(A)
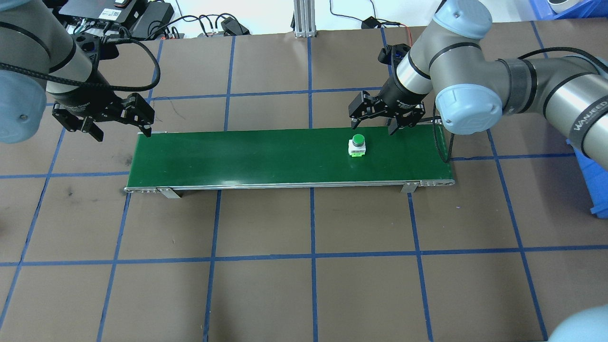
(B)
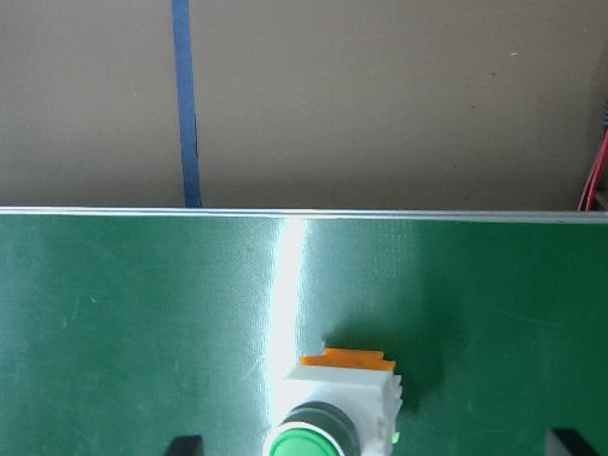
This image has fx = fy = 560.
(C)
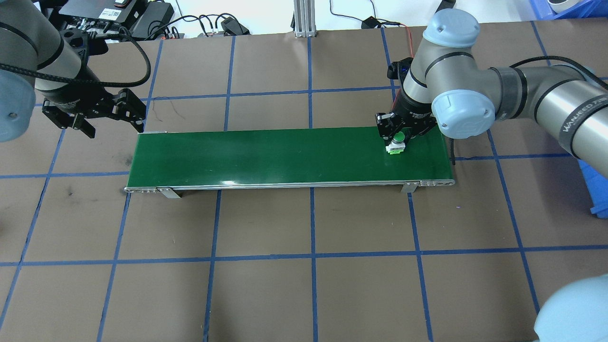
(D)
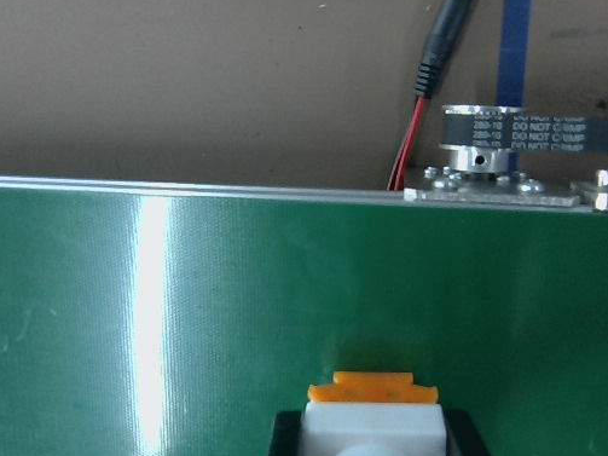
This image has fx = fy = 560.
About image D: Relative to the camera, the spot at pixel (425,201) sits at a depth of 16.0 cm.
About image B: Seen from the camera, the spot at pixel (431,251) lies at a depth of 20.7 cm.
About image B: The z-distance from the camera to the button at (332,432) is 18.4 cm.
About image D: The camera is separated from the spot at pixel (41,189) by 18.0 cm.
